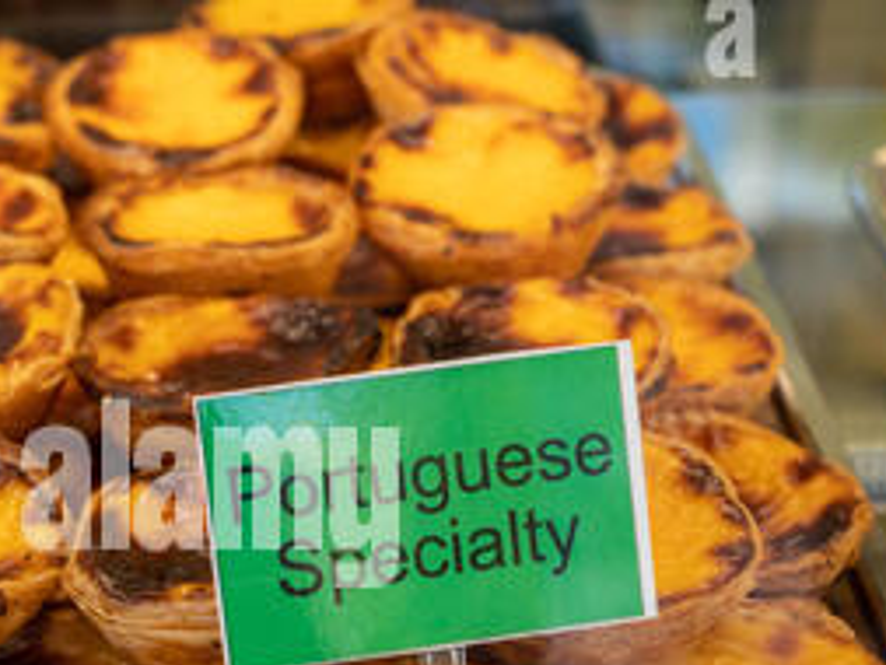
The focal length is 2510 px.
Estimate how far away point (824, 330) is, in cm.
71.2
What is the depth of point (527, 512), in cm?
46.5
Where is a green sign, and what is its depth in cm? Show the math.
Location: (428, 509)
Edge pixels: (215, 540), (642, 474)
Apparent size = sqrt((642 - 215)**2 + (540 - 474)**2) = 432 px
Actual size ~ 8.0 cm
Distance from the camera = focal length * actual size / apparent size = 2510 * 8.0 / 432 = 46.5 cm
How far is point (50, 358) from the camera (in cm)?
54.9
